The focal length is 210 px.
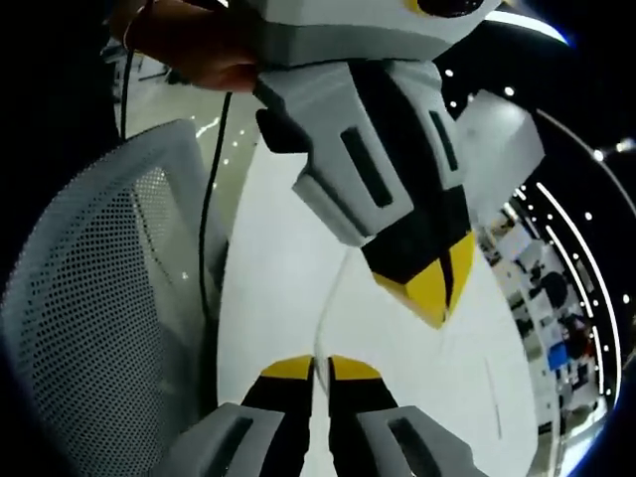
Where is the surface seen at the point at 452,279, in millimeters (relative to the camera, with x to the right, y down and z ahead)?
(63, 12, 84)

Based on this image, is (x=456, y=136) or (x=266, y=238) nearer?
(x=456, y=136)

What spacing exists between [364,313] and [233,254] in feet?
0.646

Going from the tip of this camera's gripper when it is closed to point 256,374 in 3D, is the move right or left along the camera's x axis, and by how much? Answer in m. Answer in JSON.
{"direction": "left", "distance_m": 0.073}

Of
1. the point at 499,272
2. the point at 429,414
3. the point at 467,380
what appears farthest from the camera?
the point at 499,272

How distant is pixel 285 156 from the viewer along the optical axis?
492mm

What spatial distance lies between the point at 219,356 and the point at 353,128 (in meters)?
0.209

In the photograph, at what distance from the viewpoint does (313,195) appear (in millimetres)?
66

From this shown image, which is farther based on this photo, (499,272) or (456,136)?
(499,272)

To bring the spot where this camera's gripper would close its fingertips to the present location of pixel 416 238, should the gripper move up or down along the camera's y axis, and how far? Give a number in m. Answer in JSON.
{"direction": "up", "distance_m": 0.061}

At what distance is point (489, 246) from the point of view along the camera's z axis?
2.049 m

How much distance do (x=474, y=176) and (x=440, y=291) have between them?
276.6cm

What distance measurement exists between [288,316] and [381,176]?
8.06 inches

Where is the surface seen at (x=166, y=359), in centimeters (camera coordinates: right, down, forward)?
(-14.2, 9.9, 13.9)

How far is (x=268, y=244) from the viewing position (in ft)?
0.948

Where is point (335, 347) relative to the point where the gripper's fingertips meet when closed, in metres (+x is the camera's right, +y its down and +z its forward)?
(0.008, 0.058, 0.108)

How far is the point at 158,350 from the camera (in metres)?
0.134

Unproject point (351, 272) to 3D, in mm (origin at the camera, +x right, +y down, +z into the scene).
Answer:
(51, 31, 333)

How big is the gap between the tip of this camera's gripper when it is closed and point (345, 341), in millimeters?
134

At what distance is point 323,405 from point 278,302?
13.1cm

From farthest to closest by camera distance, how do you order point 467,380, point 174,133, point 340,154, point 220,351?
point 467,380
point 220,351
point 174,133
point 340,154

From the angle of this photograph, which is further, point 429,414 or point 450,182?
point 429,414

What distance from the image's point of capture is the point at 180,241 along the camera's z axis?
0.598 ft

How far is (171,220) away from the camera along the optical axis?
6.50 inches

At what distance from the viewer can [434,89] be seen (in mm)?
64

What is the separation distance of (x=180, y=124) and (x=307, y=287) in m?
0.244

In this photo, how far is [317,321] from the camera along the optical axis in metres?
0.249
